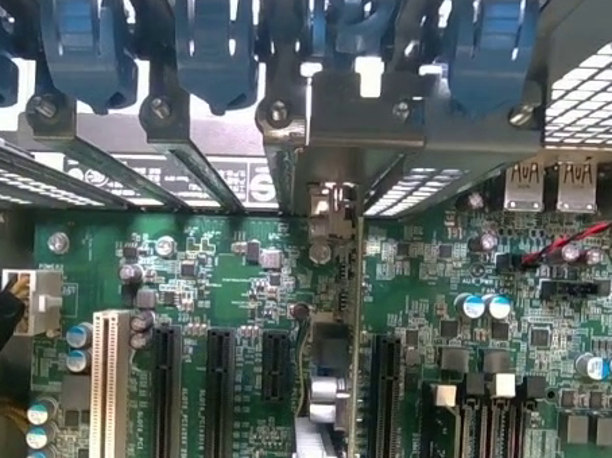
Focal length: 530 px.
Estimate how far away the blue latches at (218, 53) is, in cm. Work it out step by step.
Physical size ≈ 1.1 cm
Edge pixels: (177, 55), (252, 52)
Apparent size = √((252 − 177)² + (55 − 52)²) = 75 px
Depth = focal length × physical size ÷ apparent size = 530 × 1.1 ÷ 75 = 7.8 cm
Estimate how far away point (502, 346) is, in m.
0.20
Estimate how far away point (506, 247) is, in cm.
19.8
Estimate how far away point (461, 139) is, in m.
0.09
